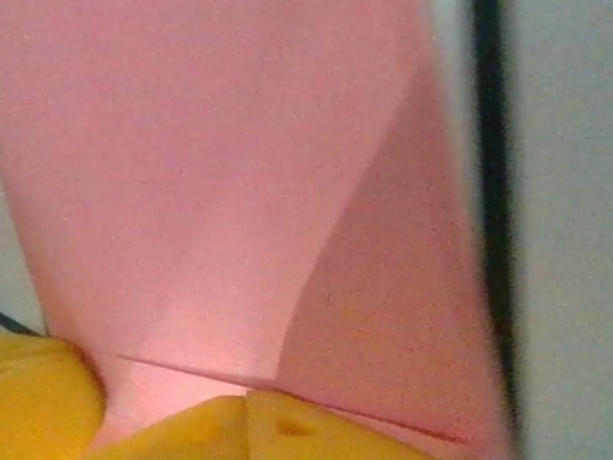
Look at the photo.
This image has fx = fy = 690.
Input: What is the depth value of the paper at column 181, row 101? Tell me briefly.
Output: 8.7 cm or so.
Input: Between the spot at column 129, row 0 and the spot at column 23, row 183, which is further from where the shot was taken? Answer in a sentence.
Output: It's the spot at column 23, row 183.
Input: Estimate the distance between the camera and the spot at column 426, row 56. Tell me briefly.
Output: Looks like 6.2 cm.
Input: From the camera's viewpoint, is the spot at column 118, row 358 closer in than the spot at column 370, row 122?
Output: no
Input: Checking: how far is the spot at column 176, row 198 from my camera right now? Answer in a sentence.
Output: It's 9.4 cm away.
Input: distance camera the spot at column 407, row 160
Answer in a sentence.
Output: It's about 6.7 cm away.
